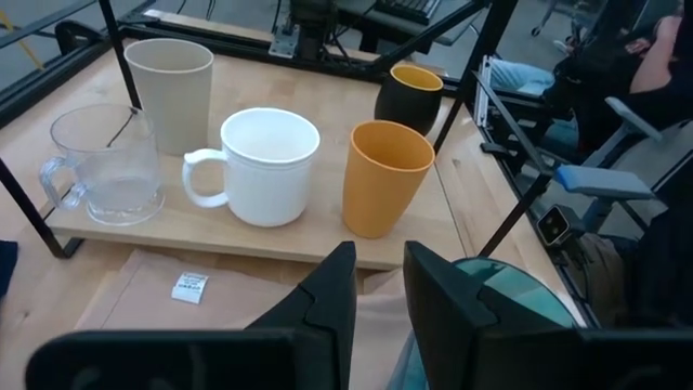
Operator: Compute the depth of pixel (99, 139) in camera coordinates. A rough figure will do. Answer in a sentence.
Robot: It's about 299 mm away.
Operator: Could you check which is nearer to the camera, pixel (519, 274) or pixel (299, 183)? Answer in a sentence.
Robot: Pixel (519, 274) is closest.
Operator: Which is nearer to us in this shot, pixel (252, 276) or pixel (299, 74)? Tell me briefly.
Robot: Looks like pixel (252, 276).
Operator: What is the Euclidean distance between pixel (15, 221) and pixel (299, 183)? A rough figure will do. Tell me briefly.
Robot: Roughly 300 mm in a straight line.
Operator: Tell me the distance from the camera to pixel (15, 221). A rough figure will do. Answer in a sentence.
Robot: It's 353 mm away.
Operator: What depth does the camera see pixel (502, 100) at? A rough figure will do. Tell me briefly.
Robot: About 836 mm from the camera.
